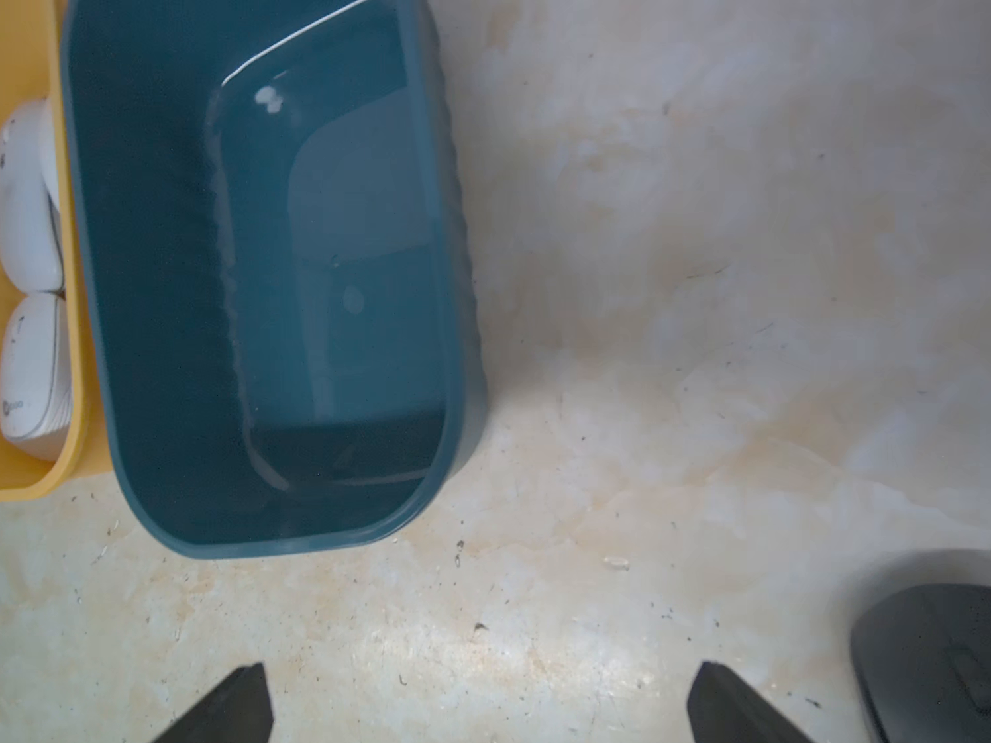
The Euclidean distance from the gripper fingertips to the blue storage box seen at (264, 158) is 24.8 centimeters.
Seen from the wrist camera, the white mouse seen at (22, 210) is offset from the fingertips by 26.7 centimeters left.
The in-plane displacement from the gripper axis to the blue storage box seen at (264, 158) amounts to 11.5 centimeters left and 9.7 centimeters up.
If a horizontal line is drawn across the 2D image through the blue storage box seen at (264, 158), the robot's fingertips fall below it.
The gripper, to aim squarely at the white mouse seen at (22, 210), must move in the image up.
